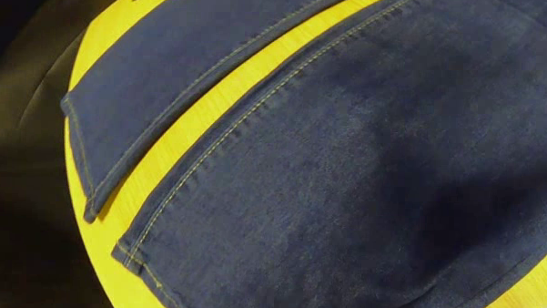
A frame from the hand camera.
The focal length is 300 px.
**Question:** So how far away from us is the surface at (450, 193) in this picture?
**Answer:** About 10.9 centimetres.

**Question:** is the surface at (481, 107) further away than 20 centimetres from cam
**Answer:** No.

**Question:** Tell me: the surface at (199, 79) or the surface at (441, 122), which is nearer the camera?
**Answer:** The surface at (441, 122).

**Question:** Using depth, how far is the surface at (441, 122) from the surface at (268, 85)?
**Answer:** About 9.1 centimetres.

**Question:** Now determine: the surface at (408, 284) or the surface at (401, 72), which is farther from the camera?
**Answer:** The surface at (401, 72).

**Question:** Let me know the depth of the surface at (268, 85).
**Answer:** About 15.6 centimetres.

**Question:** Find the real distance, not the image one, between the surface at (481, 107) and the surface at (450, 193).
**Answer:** About 5.2 centimetres.

